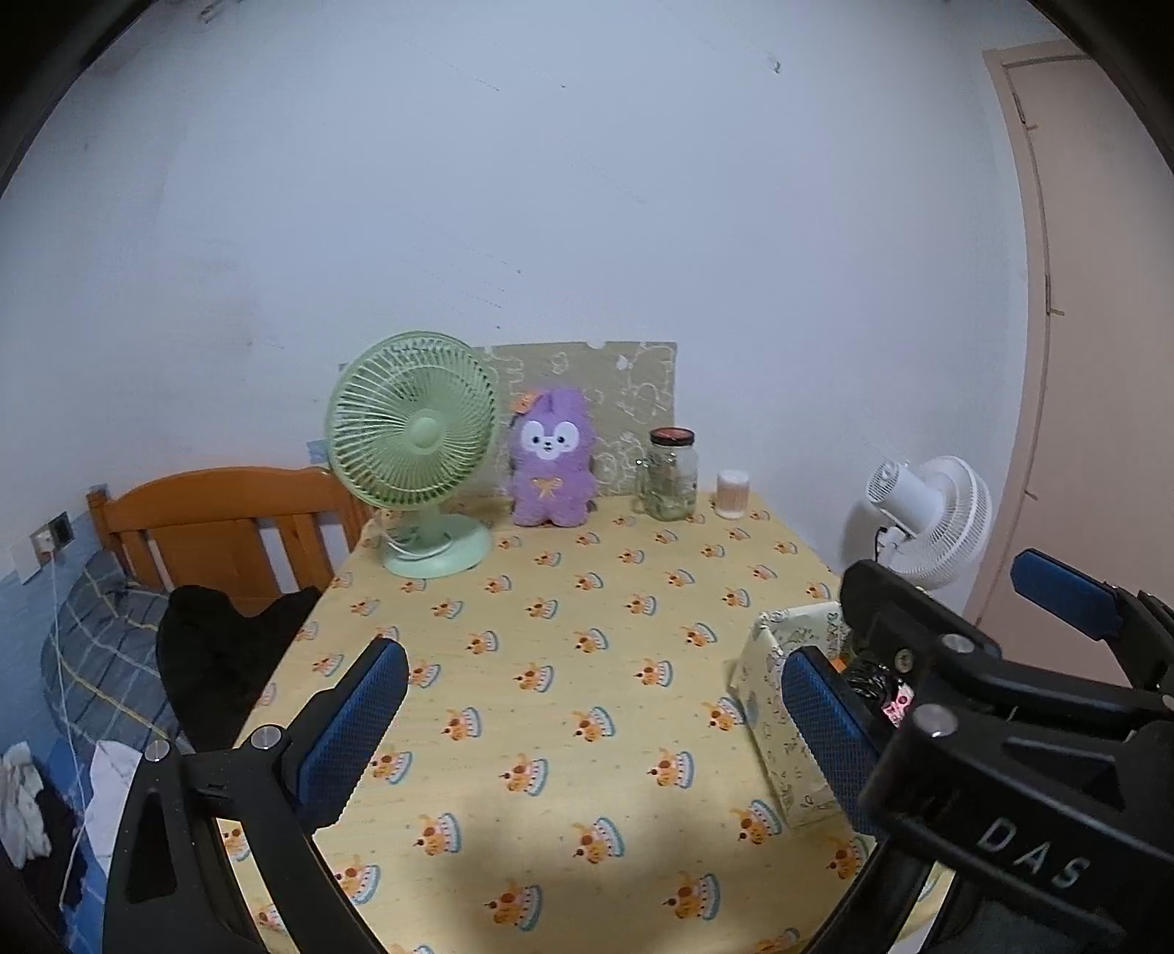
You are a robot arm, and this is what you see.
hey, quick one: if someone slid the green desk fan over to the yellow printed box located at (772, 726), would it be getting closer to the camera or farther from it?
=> closer
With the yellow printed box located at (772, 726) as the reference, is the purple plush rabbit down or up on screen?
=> up
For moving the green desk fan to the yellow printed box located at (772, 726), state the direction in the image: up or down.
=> down
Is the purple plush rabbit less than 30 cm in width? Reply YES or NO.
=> YES
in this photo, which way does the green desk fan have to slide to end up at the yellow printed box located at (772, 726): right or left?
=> right
